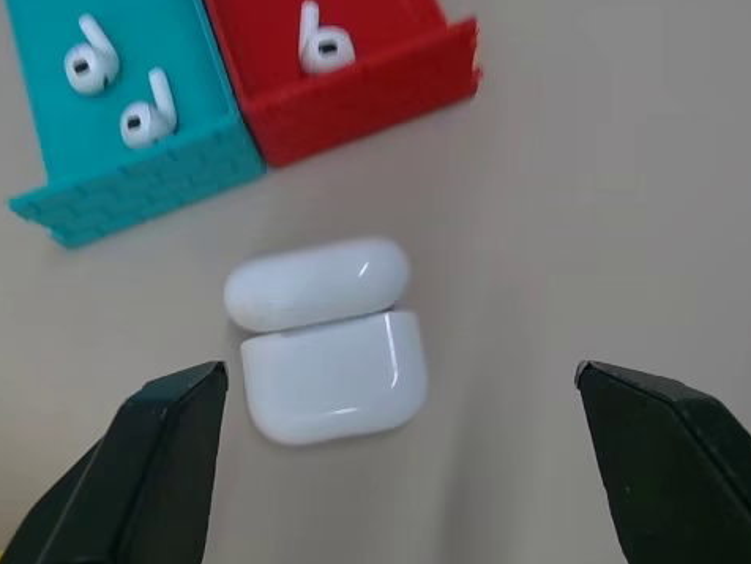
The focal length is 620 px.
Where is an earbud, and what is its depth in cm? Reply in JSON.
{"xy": [89, 62], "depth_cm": 20.1}
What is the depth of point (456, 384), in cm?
17.4
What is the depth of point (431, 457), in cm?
17.0
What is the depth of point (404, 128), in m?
0.196
